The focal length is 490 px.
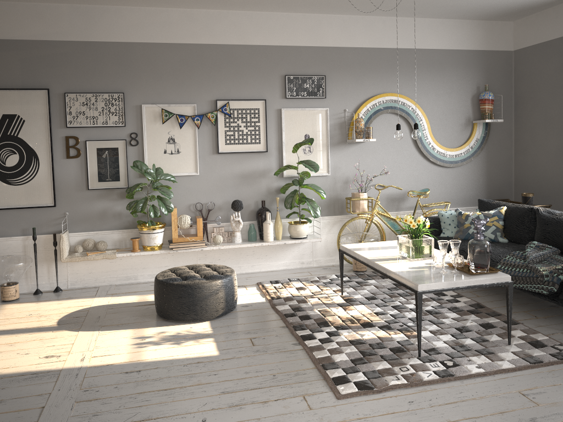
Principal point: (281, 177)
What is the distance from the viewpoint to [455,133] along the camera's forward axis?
20.5 ft

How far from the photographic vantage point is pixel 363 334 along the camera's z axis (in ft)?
11.9

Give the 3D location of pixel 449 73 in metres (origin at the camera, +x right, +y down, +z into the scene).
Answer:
(2.14, -1.33, 6.18)

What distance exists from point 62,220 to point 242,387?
317 centimetres

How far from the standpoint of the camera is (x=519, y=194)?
639 centimetres

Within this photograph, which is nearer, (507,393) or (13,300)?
(507,393)

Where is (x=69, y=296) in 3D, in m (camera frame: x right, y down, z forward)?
(-2.14, 1.20, 4.89)

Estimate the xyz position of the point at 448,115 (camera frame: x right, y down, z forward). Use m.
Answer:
(2.14, -0.80, 6.21)

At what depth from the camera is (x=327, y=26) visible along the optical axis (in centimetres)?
576

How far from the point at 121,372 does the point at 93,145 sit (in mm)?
2755

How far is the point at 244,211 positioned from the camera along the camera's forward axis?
564 cm

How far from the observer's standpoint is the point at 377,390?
2.81 m

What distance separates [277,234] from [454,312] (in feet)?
6.95

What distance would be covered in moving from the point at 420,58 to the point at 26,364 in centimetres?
522

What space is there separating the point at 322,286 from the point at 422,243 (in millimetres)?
1426

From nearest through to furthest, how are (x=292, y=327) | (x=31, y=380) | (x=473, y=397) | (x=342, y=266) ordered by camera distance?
1. (x=473, y=397)
2. (x=31, y=380)
3. (x=292, y=327)
4. (x=342, y=266)

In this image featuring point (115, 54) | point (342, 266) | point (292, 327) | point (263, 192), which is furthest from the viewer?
point (263, 192)

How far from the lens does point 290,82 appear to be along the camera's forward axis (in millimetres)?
5668

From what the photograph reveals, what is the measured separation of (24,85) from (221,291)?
3010mm

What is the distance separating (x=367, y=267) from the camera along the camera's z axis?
18.7 ft

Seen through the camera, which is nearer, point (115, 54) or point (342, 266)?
point (342, 266)

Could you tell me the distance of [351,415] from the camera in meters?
2.58
